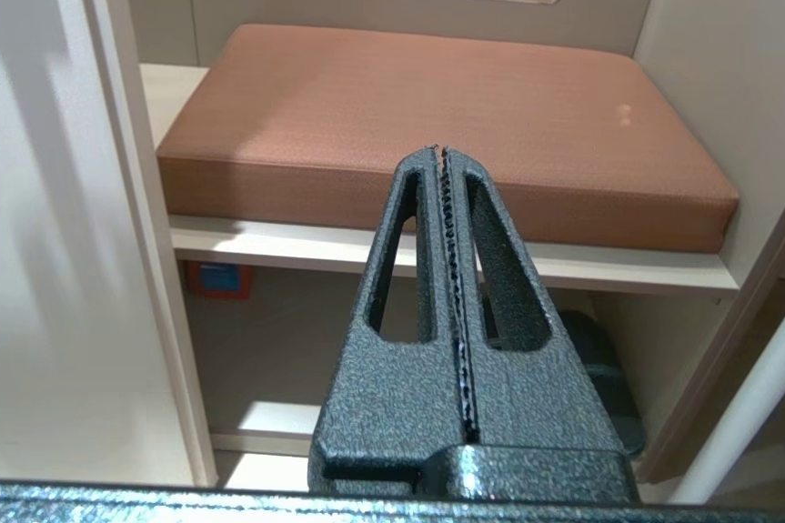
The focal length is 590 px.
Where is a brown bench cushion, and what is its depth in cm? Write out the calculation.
Position in the image: (452, 115)
Endpoints: (177, 116), (708, 155)
Apparent size = √((708 − 177)² + (155 − 116)²) = 532 px
True size ≈ 66.7 cm
Depth = focal length × true size ÷ apparent size = 590 × 66.7 ÷ 532 = 74.0 cm
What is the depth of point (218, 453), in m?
0.90
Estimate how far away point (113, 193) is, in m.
0.51
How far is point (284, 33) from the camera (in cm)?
97.0
